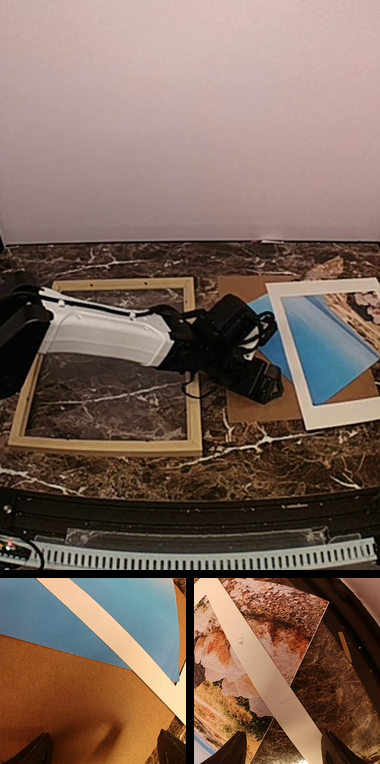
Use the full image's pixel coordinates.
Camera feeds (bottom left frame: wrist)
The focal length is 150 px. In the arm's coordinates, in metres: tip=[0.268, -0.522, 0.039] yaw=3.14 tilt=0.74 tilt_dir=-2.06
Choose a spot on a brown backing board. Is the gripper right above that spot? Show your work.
Brown backing board: at (54, 701)
Going straight down, the gripper lands at: (95, 734)
Gap right in the image ≈ -0.032 m
Gap up in the image ≈ 0.028 m
Image right, in the arm's axes = (cos(yaw), sin(yaw)) = (cos(3.14), sin(3.14)) = (-1.000, 0.002)
Image up, in the arm's axes = (-sin(yaw), cos(yaw)) = (-0.002, -1.000)
Move = gap right × image right + gap up × image up = -0.032 × (-1.000, 0.002) + 0.028 × (-0.002, -1.000) = (0.032, -0.028) m
Goal = tip + move = (0.268, -0.522) + (0.032, -0.028) = (0.300, -0.550) m
Length of the move = √(0.032² + (-0.028)²) = 0.043 m
Lined up (within 0.02 m)? 0.043 ≥ 0.02, so no
